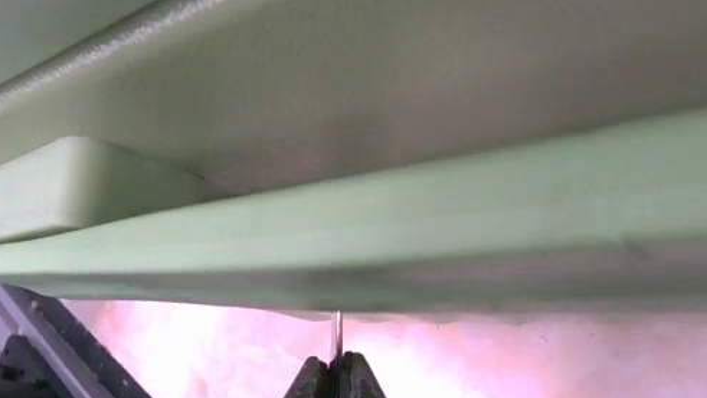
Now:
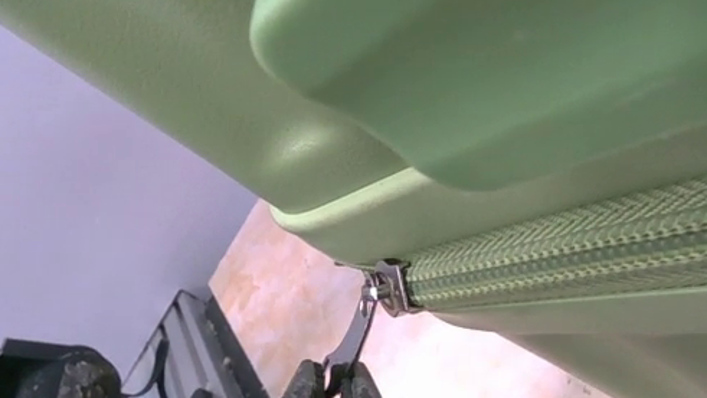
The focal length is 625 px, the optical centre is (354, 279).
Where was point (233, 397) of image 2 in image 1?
[50, 336]
